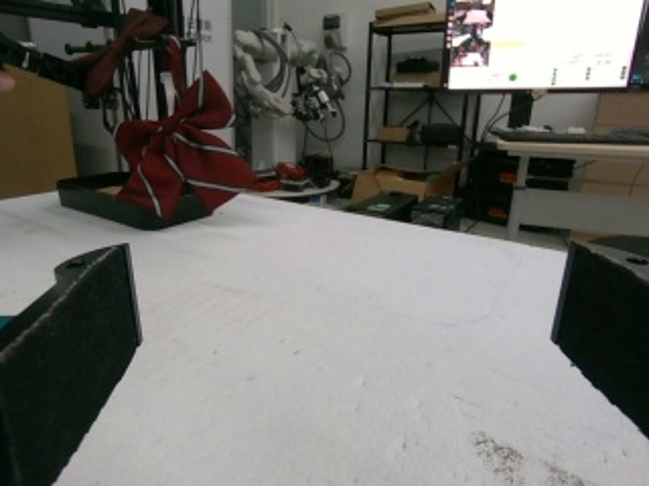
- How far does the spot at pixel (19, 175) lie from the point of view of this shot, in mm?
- 1672 millimeters.
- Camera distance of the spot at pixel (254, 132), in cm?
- 317.5 centimeters.
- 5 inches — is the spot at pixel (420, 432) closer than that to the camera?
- No.
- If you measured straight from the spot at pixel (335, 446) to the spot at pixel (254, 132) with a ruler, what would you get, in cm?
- 316.4 centimeters.
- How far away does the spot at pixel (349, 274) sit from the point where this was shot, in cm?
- 35.4 centimeters.
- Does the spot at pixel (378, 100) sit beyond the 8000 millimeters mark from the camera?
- No.
